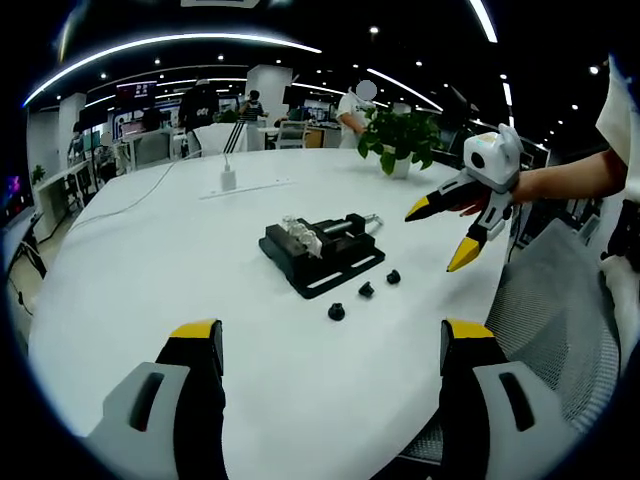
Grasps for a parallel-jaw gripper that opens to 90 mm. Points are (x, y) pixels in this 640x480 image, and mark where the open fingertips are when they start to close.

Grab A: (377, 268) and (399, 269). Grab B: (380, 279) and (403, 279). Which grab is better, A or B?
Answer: B

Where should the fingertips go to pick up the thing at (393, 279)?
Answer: [[385, 271], [399, 287]]

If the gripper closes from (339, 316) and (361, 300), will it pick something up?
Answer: No

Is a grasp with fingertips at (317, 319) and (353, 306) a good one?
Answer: Yes

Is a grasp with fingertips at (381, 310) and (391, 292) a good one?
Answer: No

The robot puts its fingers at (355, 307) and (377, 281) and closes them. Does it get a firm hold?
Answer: Yes

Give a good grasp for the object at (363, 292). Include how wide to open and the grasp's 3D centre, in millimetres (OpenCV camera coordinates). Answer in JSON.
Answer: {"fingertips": [[349, 288], [381, 297]], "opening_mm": 40, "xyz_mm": [45, 73, 246]}

